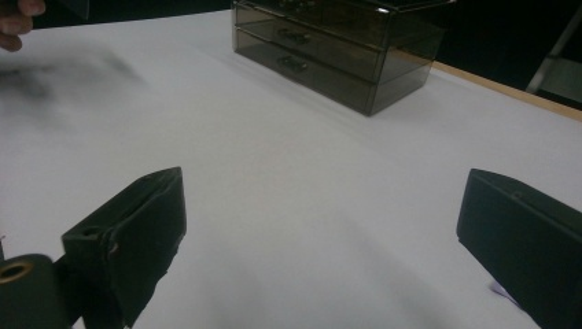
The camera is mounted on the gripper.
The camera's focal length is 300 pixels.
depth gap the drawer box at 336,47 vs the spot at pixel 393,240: 11.0 centimetres
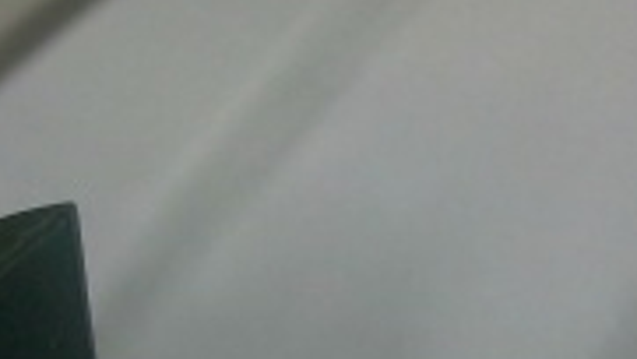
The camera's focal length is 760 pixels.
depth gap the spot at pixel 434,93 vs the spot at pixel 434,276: 2.8 centimetres
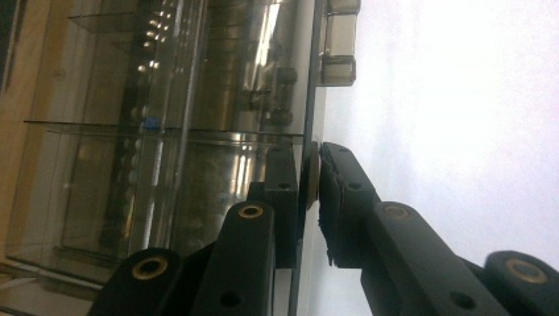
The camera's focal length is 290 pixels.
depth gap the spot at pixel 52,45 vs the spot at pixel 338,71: 8.0 centimetres
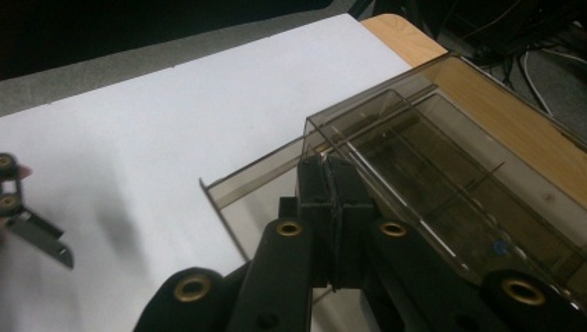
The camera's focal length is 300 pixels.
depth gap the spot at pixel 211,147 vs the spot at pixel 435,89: 4.0 centimetres
